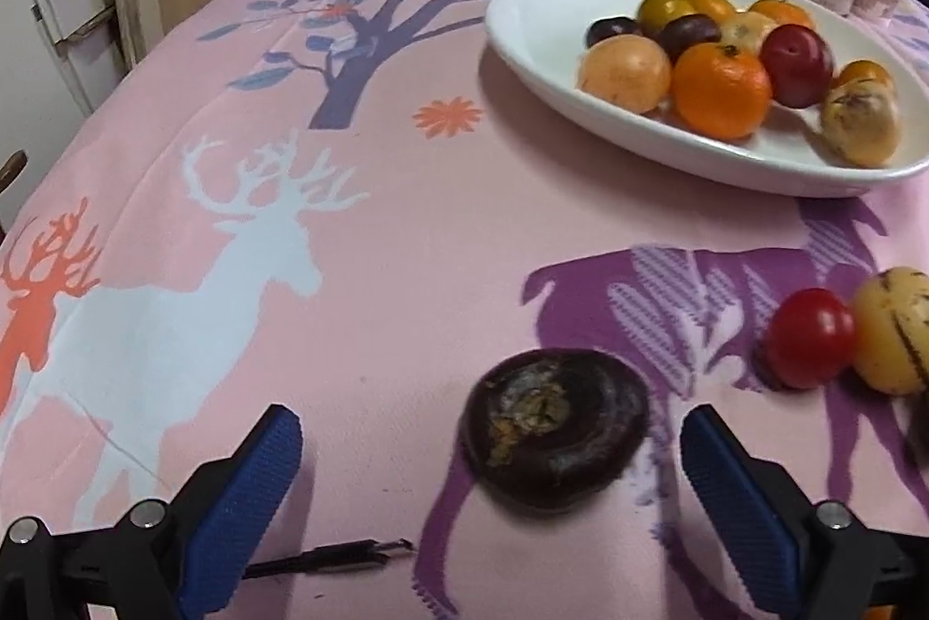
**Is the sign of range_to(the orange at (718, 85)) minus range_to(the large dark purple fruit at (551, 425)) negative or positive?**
Positive

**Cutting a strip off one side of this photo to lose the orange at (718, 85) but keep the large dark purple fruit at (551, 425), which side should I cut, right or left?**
Right

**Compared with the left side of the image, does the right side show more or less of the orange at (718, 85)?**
More

